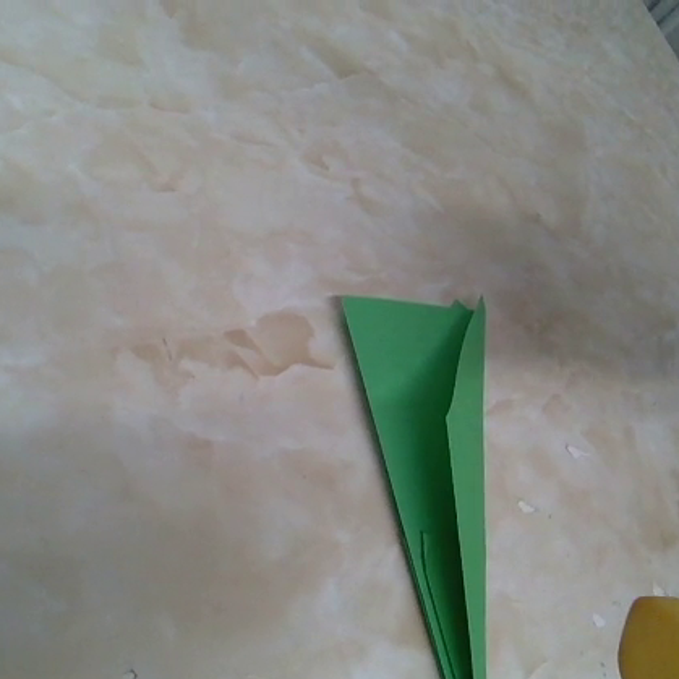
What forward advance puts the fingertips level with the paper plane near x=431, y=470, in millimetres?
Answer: 145
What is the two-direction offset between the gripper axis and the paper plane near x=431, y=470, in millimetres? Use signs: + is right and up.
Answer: (51, -66)
